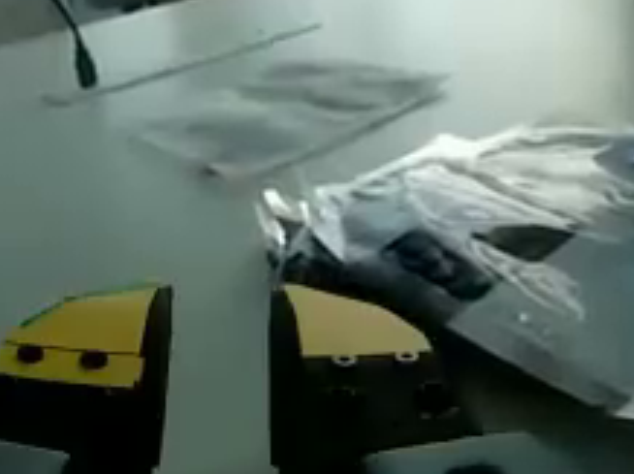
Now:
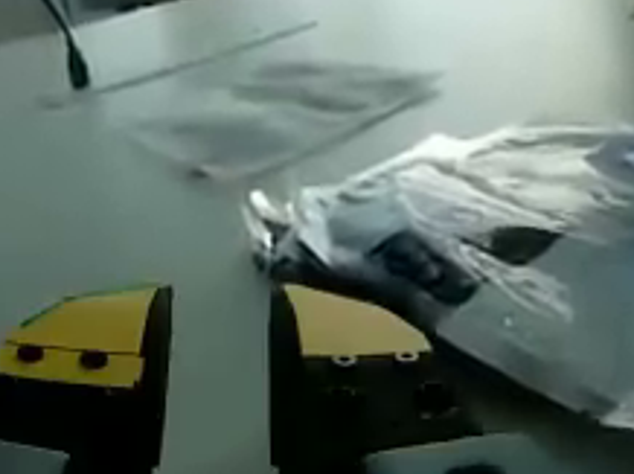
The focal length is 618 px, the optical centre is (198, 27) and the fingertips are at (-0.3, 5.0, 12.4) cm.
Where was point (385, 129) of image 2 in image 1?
[394, 129]
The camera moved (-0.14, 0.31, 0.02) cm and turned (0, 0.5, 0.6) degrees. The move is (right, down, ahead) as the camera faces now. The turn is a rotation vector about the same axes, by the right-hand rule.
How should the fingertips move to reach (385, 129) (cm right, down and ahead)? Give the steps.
In image 1: (394, 129)
Lens distortion: small
Without the rotation = (394, 129) rotated by (0, -0.5, -0.6) degrees = (389, 127)
Disparity in x = 389 − 385 = 4 px, too small to triangulate
Depth by eye ≈ 31.7 cm
Right of the camera ≈ 10.0 cm
Down from the camera ≈ 5.5 cm
Offset = (right, down, depth) − fingertips = (10.0, 5.5, 31.7) − (-0.3, 5.0, 12.4) = (10.3, 0.5, 19.3) cm
If I closed now, would that point be between the fingertips? no
